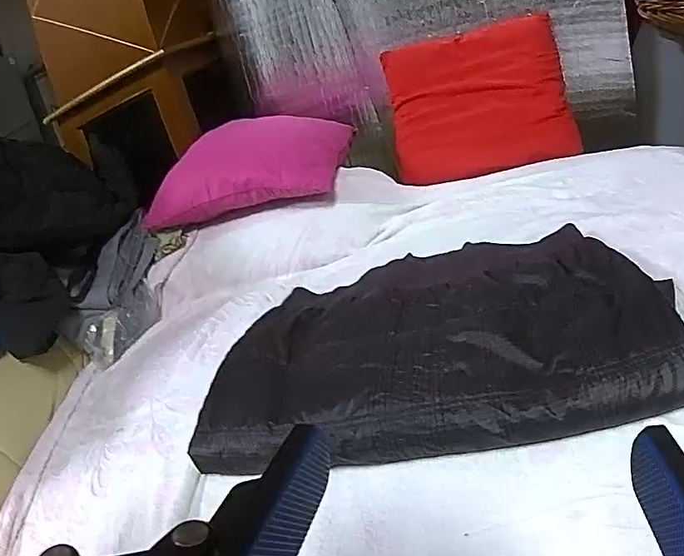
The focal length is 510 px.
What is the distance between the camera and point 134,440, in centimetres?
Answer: approximately 66.4cm
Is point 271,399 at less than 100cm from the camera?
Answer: yes
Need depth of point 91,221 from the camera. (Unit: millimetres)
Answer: approximately 949mm
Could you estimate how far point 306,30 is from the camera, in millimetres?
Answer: approximately 1198mm
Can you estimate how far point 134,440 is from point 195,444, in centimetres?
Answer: approximately 18.5cm
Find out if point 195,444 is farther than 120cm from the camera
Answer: no
